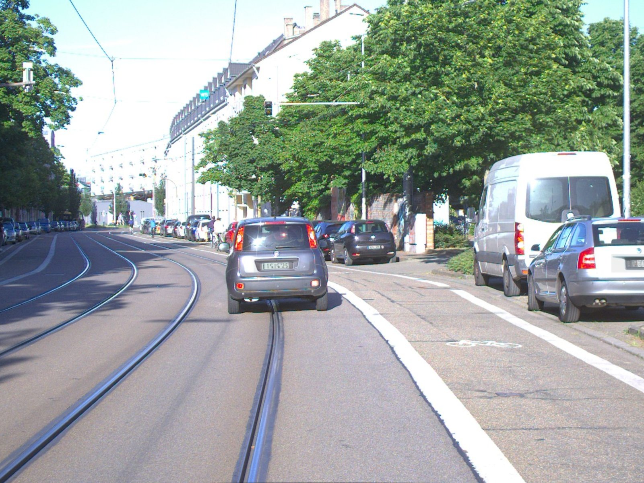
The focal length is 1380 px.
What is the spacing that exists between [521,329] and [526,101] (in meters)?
14.5

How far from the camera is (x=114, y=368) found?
14.0m

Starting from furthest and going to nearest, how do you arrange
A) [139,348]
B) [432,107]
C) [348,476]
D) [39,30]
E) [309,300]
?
[39,30] > [432,107] > [309,300] > [139,348] > [348,476]

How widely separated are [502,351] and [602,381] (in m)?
2.60

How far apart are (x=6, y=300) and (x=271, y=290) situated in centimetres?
713

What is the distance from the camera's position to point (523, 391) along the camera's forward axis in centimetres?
1213

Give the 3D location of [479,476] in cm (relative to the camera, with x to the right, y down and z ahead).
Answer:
(93, 138, 815)

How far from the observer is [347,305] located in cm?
2316

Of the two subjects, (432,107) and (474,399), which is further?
(432,107)

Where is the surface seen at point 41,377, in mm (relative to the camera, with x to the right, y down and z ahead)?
(-2704, 1303, 13271)

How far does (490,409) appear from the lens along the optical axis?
10.9m

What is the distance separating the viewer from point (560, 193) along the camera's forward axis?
2450cm

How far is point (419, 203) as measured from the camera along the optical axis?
51417 millimetres

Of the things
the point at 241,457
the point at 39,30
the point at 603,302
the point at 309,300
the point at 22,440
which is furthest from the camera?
the point at 39,30

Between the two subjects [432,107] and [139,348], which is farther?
[432,107]

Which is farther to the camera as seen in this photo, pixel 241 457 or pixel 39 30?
pixel 39 30

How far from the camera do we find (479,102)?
3227 cm

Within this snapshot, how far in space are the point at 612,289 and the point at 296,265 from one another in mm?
5035

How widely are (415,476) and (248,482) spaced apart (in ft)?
3.23

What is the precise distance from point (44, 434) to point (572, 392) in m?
4.71

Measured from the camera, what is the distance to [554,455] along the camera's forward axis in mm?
8864

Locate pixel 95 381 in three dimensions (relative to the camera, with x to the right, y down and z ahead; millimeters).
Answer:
(-2132, 1311, 12969)

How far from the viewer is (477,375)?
42.8ft
